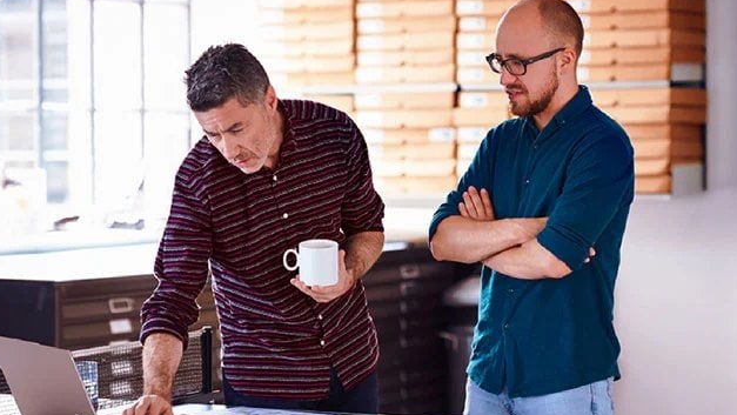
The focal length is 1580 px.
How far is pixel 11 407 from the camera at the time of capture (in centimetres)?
376

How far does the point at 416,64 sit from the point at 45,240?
1822mm

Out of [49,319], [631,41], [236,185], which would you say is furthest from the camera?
[631,41]

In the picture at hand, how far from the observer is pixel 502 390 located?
360 cm

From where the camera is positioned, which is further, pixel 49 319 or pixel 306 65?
pixel 306 65

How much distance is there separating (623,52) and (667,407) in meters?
1.61

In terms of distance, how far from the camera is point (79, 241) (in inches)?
274

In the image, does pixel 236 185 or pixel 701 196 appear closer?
pixel 236 185

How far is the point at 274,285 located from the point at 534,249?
605mm

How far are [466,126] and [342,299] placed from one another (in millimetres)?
3383

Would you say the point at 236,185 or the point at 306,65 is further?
the point at 306,65

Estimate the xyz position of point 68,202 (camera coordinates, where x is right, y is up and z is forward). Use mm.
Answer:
(-1358, 21, 7151)

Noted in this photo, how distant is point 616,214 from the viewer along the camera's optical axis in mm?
3703

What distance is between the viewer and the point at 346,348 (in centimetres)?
372

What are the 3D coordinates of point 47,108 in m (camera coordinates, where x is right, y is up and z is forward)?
(-1.41, 0.43, 6.93)

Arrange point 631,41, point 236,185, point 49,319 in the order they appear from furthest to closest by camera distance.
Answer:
point 631,41, point 49,319, point 236,185

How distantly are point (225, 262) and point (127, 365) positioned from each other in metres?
1.91

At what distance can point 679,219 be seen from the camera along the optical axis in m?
6.96

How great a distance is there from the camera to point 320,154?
3753mm

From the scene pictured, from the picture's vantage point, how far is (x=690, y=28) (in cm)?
668

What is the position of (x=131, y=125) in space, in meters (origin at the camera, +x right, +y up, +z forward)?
(-1.12, 0.39, 7.45)

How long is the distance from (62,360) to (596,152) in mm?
1338

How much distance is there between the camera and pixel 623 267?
709 centimetres
